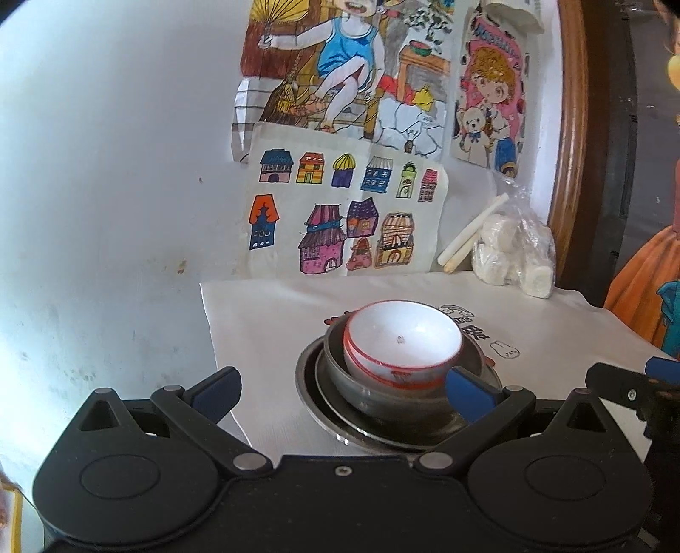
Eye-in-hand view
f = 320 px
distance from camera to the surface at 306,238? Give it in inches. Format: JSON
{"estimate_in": 18.8}
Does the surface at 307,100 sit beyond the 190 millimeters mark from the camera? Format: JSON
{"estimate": true}
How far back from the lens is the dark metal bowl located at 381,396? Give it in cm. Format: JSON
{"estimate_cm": 18.8}
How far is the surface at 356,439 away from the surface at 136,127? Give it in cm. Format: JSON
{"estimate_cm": 42.0}
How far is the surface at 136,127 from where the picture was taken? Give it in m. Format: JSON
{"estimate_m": 0.299}
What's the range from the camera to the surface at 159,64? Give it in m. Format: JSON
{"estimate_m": 0.275}
